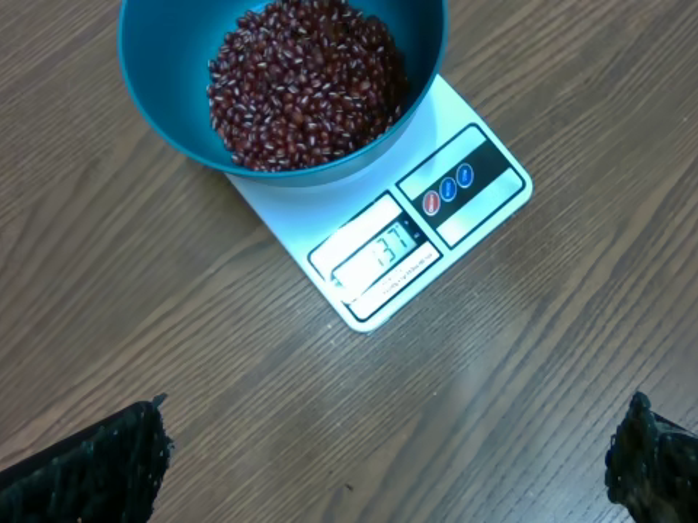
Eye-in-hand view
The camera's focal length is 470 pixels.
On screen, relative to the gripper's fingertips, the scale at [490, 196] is higher.
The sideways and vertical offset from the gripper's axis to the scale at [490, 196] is 6.1 cm right and 2.4 cm down.
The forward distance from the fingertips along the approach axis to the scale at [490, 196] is 22.4 cm.
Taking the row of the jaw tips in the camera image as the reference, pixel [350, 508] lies below it.
